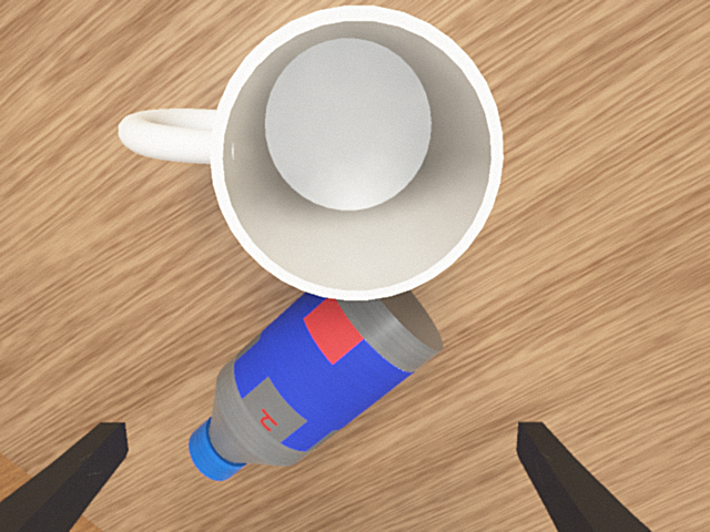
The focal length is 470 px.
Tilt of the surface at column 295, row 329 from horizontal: 62°
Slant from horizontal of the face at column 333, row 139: 0°
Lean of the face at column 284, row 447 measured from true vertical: 78°
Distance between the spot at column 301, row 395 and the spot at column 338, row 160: 10 cm
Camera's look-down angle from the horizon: 66°
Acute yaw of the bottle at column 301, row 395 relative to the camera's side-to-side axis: 44°
